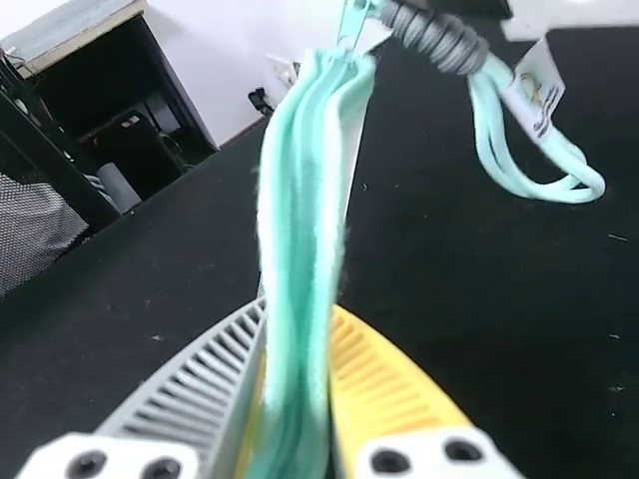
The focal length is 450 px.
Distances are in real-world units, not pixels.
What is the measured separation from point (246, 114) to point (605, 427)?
1724mm

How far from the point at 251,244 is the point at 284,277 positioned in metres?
0.273

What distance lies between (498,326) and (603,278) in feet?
0.213

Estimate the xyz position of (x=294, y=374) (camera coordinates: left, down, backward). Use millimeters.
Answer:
(3, 31, -99)

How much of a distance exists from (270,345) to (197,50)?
1649mm

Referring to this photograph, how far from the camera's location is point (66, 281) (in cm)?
42.2

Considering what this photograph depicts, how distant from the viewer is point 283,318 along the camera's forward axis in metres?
0.098

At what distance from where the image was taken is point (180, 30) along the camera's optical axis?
1498 mm

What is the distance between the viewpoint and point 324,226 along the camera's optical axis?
10.3cm

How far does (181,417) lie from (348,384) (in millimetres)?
33

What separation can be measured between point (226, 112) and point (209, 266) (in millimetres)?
1477

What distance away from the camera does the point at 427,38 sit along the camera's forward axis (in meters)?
0.184

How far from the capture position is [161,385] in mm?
92

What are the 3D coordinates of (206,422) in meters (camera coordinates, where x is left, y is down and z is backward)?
(0.019, 0.035, -0.084)

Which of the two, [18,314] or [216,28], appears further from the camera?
[216,28]

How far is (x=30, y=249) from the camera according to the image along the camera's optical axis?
60.1 centimetres

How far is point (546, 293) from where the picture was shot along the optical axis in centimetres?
26.4

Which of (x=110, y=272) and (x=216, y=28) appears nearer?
(x=110, y=272)

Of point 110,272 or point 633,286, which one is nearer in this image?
point 633,286

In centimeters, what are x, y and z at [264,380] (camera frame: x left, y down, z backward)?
(1.0, 3.3, -10.1)

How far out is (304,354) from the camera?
0.100 meters

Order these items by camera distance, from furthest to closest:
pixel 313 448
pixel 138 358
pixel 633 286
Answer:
1. pixel 138 358
2. pixel 633 286
3. pixel 313 448

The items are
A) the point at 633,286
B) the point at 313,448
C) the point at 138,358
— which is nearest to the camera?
the point at 313,448
